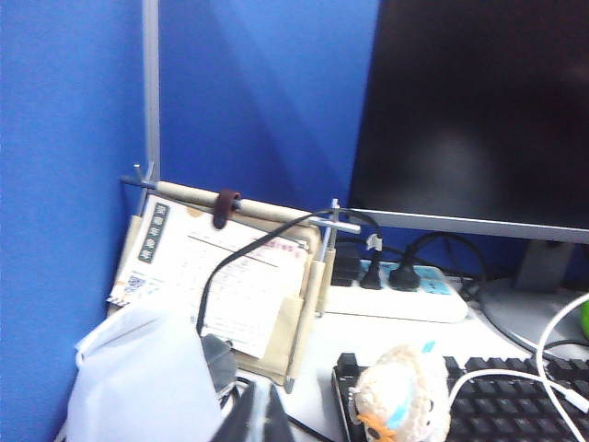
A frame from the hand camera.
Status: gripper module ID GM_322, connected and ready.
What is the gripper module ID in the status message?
The gripper module ID is GM_322.

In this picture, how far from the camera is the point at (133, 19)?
17.4 inches.

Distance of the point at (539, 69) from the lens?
That's 15.5 inches.

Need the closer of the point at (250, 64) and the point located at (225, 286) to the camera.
The point located at (225, 286) sits closer.

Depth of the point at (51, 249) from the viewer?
11.5 inches from the camera.

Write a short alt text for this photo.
A white desk with a black keyboard, a monitor, a power strip and a paper on a wooden-rod rack against a blue partition.

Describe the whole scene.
This is a desk in front of a blue partition, with a large dark monitor on the right and a black keyboard below it. On the left, a printed sheet rests on a rack made of rods and tan material, near a crumpled white item. Black and white cables run across the desk, and a small speckled object sits by the keyboard.

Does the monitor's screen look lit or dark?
Dark, with nothing showing

